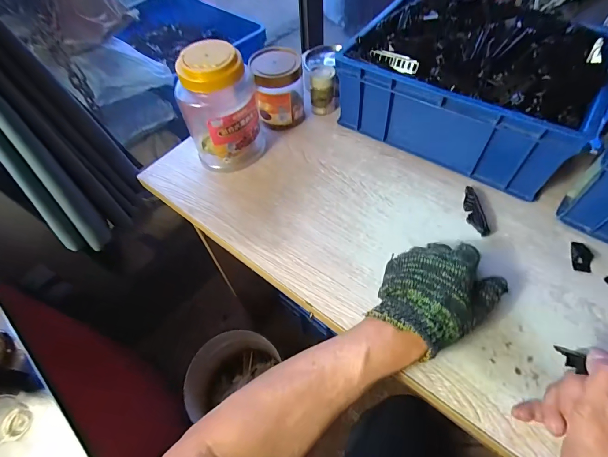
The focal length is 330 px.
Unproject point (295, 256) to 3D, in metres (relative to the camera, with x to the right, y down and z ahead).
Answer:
(-0.011, 0.037, 0.449)

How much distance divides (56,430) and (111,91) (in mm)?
858

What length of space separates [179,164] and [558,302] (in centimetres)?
57.5

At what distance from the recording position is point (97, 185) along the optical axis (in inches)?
22.53

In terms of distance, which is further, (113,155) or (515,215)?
(113,155)

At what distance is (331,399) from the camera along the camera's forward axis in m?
0.31

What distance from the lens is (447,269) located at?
0.35 meters

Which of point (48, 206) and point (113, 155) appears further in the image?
point (113, 155)

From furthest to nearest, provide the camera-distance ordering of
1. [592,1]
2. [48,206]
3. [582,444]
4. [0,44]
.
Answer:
[592,1], [48,206], [0,44], [582,444]

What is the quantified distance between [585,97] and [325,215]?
0.36m

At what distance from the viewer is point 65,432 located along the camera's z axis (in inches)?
17.35

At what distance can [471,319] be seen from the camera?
0.34m

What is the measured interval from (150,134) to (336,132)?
83.4cm

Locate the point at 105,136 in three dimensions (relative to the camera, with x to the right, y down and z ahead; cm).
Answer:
(-33.9, -15.6, 56.3)

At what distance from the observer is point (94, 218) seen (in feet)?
1.89

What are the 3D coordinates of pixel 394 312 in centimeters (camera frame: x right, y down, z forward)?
(9.2, 8.6, 33.9)

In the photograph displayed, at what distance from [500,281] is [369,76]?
32.2 cm

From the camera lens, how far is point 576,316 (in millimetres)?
383

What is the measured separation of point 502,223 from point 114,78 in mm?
1048

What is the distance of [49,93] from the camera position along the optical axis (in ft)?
1.53

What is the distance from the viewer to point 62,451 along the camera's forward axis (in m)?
0.43

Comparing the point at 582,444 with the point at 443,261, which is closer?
the point at 582,444

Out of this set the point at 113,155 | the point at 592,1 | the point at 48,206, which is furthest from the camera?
the point at 592,1
